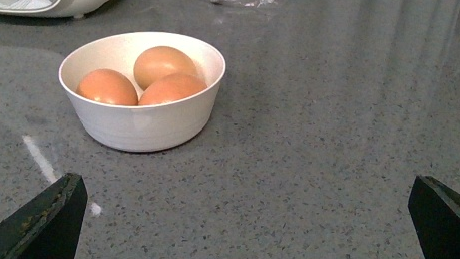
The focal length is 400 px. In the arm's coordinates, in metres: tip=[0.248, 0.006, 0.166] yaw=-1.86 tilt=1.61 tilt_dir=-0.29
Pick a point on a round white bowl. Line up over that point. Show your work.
Round white bowl: pixel (142, 122)
Going straight down, the gripper lands: below the image
Offset right in the image ~ -0.051 m
Offset up in the image ~ 0.136 m
Image right, in the arm's axes = (cos(yaw), sin(yaw)) = (cos(-1.86), sin(-1.86)) = (-0.285, -0.958)
Image up, in the arm's axes = (-sin(yaw), cos(yaw)) = (0.958, -0.285)
Move = offset right * image right + offset up * image up = -0.051 * (-0.285, -0.958) + 0.136 * (0.958, -0.285) = (0.145, 0.010) m
Goal = tip + move = (0.248, 0.006) + (0.145, 0.010) = (0.393, 0.016) m
Length of the move = sqrt(0.145**2 + 0.010**2) = 0.145 m
Lined up before the move (within 0.02 m)? 0.145 >= 0.02, so no
